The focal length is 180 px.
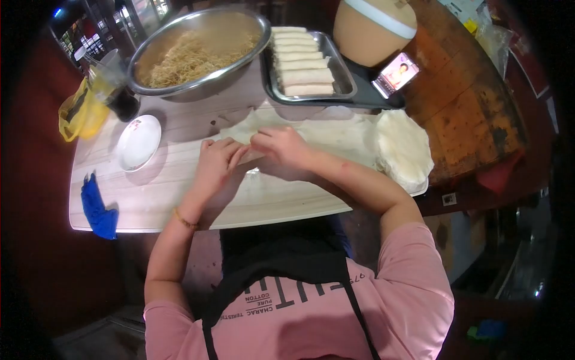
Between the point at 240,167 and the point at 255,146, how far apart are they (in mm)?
54

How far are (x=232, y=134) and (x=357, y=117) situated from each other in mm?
331

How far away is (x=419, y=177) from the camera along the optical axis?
382mm

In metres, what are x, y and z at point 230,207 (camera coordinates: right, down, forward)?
(-0.109, 0.057, 0.365)

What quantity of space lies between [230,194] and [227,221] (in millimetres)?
57

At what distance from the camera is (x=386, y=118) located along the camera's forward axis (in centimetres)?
40.9

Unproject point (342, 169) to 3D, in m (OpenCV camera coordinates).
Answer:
(0.112, -0.021, 0.341)

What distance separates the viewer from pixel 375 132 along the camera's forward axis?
1.343 feet

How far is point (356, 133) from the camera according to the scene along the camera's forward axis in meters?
0.440

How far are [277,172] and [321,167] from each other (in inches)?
3.84

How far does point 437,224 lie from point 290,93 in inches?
70.73

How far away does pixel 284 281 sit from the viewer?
9.07 inches

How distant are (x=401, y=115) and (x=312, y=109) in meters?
0.264

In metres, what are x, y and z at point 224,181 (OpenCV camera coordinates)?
(-0.111, 0.003, 0.331)

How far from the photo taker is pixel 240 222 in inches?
14.44

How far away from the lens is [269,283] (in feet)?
0.750

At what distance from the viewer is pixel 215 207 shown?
1.131 feet

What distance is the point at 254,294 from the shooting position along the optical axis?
21.3 cm
